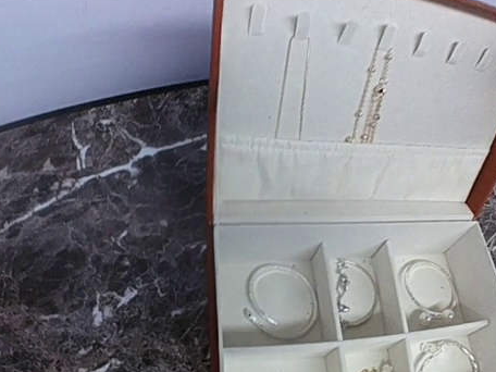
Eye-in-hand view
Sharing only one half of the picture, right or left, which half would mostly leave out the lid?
left

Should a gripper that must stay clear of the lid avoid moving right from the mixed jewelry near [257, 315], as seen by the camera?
yes

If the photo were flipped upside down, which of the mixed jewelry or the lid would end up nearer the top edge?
the mixed jewelry

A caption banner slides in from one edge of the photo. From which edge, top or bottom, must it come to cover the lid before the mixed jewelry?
top

